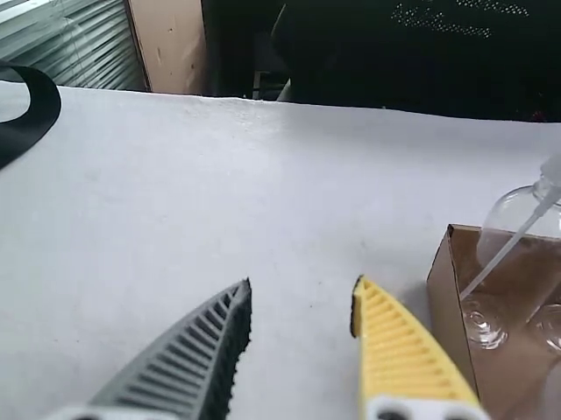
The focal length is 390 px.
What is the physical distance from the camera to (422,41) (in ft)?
1.538

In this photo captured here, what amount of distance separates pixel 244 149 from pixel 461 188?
0.671 feet

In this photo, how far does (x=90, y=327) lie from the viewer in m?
0.241

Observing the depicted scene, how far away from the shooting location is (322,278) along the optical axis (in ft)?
0.890

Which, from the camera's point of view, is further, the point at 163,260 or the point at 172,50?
the point at 172,50

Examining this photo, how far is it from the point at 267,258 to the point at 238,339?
17.6 cm

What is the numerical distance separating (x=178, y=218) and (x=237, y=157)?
0.317 feet

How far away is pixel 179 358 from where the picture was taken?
0.090m

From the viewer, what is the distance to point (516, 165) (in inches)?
14.77

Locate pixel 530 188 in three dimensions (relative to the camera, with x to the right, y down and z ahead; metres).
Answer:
(0.115, -0.010, 0.183)

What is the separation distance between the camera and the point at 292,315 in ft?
0.817

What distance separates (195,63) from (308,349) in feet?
4.130

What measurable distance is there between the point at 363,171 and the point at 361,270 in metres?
0.121

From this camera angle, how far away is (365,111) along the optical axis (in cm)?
45.4

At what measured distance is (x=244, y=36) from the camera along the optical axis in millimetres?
1718

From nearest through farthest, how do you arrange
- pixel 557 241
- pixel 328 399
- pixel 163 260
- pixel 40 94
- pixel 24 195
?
pixel 557 241, pixel 328 399, pixel 163 260, pixel 24 195, pixel 40 94

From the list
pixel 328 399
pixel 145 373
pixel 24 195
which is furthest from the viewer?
pixel 24 195

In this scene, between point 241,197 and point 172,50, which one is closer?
point 241,197

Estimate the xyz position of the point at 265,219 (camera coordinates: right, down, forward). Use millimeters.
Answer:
(-13, 7, 316)

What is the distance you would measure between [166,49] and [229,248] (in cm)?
98.8

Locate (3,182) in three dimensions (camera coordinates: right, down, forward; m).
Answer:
(-0.242, -0.025, 0.345)

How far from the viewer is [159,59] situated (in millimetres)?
1077

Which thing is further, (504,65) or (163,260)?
(504,65)
